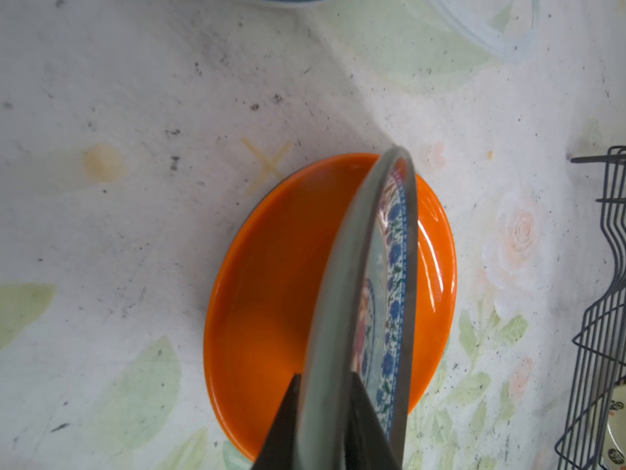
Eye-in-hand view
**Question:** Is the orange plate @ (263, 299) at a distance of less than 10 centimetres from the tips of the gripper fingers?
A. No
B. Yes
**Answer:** B. Yes

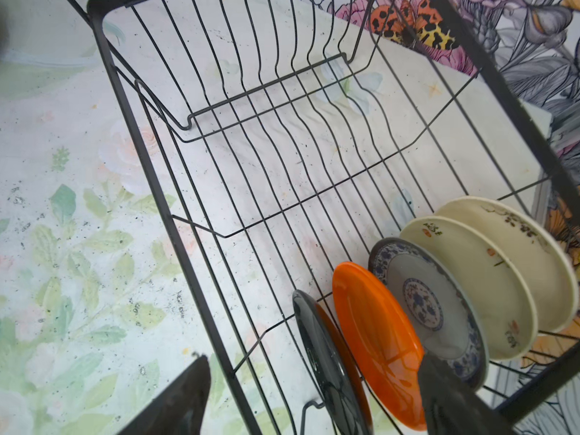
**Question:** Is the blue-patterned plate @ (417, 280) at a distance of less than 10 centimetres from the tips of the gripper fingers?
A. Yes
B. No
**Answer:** B. No

